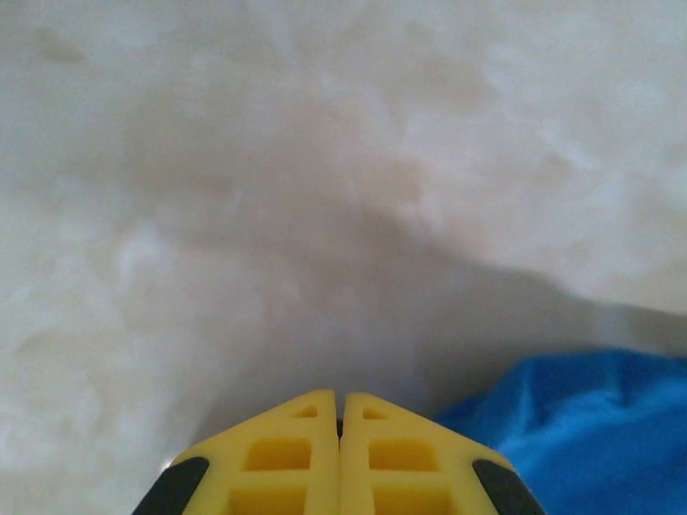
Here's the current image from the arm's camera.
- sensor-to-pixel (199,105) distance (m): 0.115
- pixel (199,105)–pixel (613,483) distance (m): 0.187
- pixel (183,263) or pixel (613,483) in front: pixel (183,263)
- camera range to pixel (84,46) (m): 0.108
